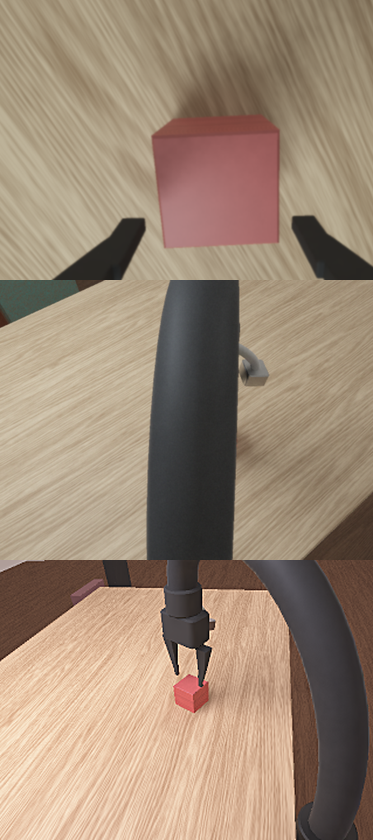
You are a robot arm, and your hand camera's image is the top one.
claw alignment to the cube (metres; positive means right and down): [0.000, -0.014]
fingers to the cube forward along the gripper's pointing direction (metres): 0.016
